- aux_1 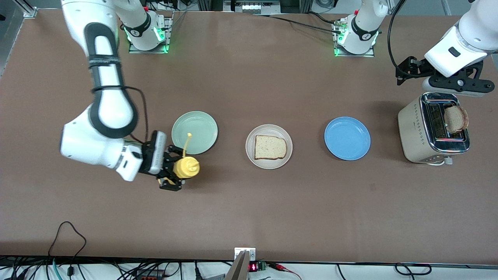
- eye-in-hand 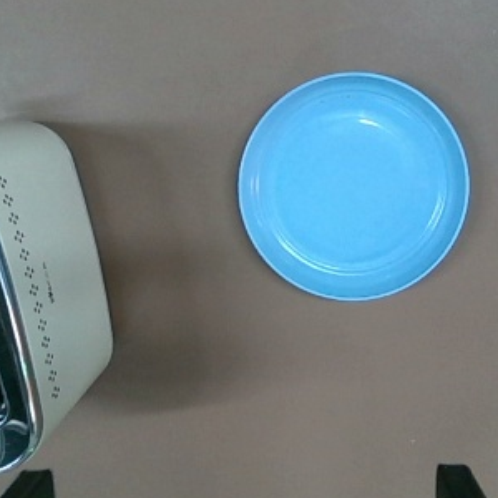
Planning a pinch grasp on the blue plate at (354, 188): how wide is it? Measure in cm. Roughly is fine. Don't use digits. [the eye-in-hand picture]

twenty centimetres

